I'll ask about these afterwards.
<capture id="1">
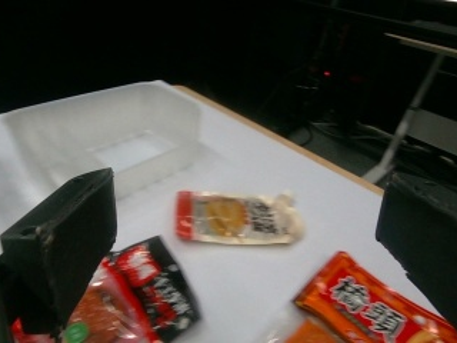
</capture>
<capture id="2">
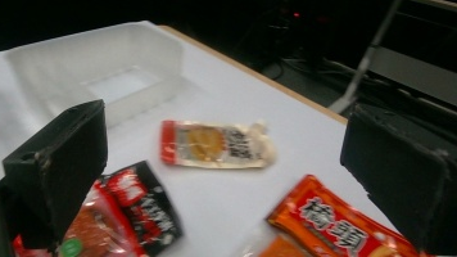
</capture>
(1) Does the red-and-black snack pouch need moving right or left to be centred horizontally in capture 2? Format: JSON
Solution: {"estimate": "right"}
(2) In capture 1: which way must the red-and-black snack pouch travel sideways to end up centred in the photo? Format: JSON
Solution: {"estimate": "right"}
